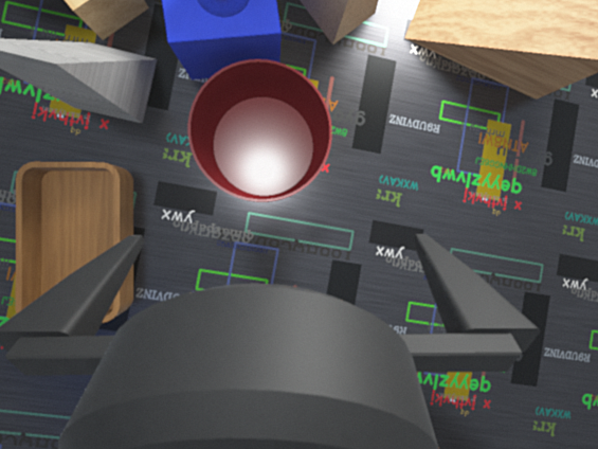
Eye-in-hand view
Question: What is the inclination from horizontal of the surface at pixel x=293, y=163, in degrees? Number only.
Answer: 0

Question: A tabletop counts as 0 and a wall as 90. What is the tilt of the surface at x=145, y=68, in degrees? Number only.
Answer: 90

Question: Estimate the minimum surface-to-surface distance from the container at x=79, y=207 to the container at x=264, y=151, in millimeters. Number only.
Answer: 61

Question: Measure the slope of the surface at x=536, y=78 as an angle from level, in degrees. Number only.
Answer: 90

